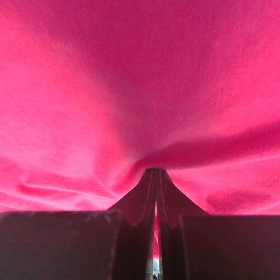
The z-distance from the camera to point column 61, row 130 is 123 mm.
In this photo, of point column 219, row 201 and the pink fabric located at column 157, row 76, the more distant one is point column 219, row 201.
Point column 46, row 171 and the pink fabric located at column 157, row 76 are 114 mm apart.
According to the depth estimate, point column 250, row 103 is 88 mm from the camera.
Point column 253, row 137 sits 102 mm from the camera.
